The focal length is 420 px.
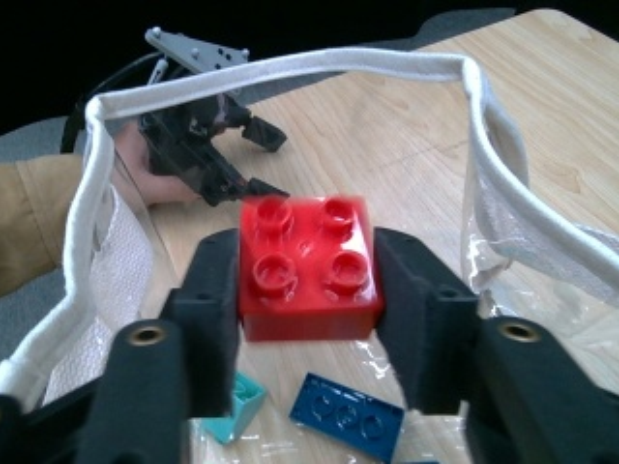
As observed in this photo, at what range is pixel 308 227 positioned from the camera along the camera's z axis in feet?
0.356

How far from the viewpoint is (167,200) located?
347 mm

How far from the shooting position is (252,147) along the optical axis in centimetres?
43.0

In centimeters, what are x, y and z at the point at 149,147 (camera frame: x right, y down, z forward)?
(-12.1, -6.4, 31.0)

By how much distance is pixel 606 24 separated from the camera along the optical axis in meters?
1.412

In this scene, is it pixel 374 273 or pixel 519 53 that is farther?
pixel 519 53

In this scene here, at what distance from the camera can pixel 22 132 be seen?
144.5 centimetres

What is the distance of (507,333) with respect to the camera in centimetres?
7.0

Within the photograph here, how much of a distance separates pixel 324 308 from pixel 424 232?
277 millimetres

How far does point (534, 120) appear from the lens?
0.420 m

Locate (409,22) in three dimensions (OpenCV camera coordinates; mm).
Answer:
(328, -698, 1427)

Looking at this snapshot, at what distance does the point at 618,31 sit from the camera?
1410 millimetres

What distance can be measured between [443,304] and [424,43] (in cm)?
155.6

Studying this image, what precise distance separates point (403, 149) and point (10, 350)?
1093mm

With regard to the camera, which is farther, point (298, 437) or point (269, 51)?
point (269, 51)

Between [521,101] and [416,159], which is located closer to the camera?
[416,159]

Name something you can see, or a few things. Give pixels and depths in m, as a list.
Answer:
- red brick (306, 263): 0.098 m

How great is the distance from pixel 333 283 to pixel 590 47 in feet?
1.744
